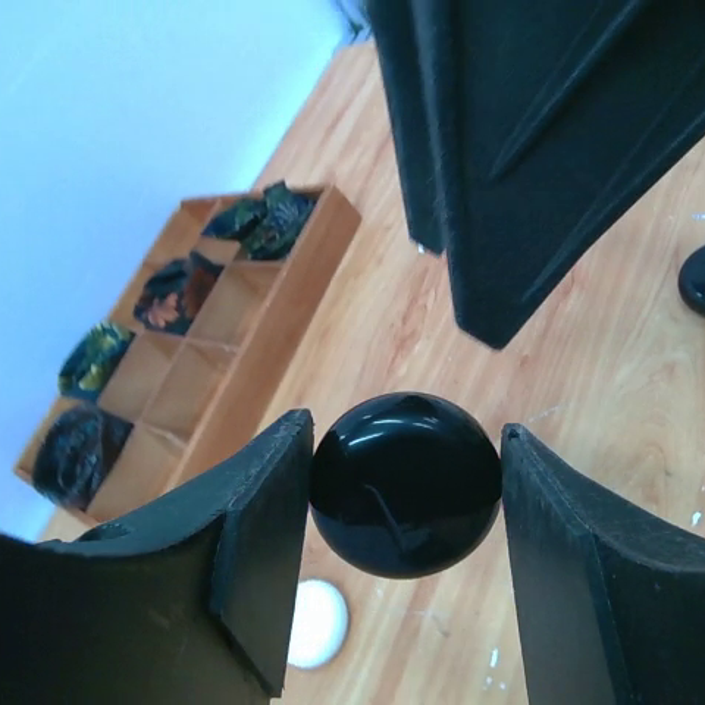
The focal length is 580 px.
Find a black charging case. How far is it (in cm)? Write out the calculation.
Pixel: (404, 492)
Edges: (405, 392), (405, 579)
Size in pixels = 579 − 392 = 187 px
True size ≈ 4.6 cm
Distance = focal length × true size / size in pixels = 580 × 4.6 / 187 = 14.3 cm
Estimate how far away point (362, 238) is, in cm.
53.4
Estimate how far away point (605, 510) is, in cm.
8.6
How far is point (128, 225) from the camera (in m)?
0.637
